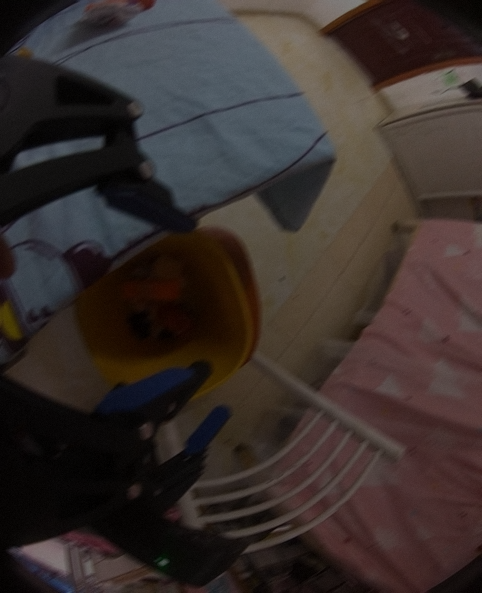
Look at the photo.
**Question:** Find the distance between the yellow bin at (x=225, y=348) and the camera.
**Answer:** roughly 35.5 centimetres

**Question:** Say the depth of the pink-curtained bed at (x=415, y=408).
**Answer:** roughly 71.1 centimetres

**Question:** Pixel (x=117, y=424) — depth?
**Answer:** roughly 6.1 centimetres

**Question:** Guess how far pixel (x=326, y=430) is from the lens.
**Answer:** roughly 34.3 centimetres

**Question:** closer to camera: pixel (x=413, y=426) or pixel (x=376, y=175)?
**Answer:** pixel (x=413, y=426)

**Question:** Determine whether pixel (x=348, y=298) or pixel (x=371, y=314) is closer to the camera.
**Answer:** pixel (x=371, y=314)

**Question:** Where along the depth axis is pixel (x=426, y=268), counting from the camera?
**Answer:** roughly 104.5 centimetres

